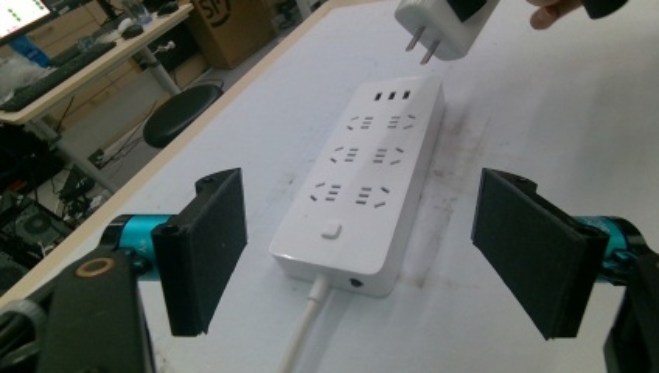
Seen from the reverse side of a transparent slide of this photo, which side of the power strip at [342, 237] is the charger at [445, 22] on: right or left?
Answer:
left
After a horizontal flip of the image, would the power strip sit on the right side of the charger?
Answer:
yes
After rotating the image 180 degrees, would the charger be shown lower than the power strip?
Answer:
yes
